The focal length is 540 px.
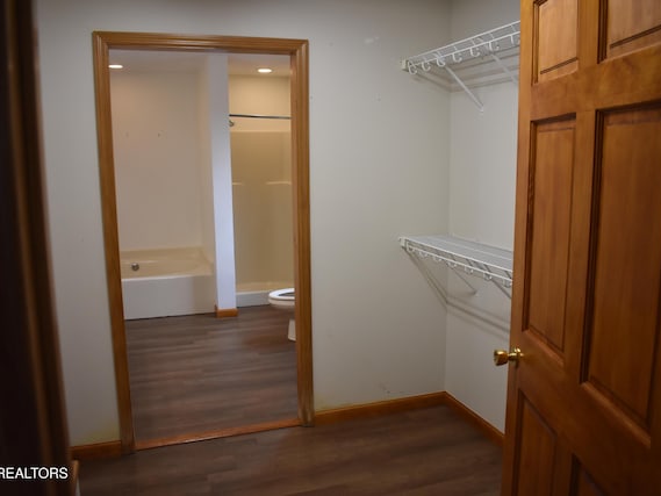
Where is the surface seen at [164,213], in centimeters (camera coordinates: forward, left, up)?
(584, 181, 38)

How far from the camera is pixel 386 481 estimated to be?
2525mm

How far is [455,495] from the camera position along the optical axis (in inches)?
95.2

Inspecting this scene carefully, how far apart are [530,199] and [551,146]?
0.16 m

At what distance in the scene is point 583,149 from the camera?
1123 mm

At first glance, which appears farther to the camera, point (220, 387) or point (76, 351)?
point (220, 387)

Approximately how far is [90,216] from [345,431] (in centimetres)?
177

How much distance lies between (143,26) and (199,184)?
11.1 feet

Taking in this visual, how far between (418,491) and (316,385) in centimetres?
86

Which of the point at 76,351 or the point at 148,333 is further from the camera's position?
the point at 148,333

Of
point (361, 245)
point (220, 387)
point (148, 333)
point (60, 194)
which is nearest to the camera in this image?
point (60, 194)

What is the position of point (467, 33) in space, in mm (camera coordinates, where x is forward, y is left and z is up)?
(2864, -735, 1152)

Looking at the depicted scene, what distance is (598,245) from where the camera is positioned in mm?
1091

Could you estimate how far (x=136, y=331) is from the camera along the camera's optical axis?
4814 mm

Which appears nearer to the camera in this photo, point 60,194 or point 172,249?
point 60,194

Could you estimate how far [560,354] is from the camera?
4.15 ft

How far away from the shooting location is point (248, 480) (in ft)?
8.37

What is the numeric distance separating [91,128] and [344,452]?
2044 mm

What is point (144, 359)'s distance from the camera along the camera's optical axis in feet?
13.6

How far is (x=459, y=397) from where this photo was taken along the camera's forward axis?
3186 millimetres

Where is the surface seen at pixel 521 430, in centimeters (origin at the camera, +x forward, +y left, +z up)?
(153, -55, -52)

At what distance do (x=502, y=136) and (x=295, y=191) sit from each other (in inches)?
43.3

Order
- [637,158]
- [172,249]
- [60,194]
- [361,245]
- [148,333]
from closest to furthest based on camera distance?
[637,158] < [60,194] < [361,245] < [148,333] < [172,249]
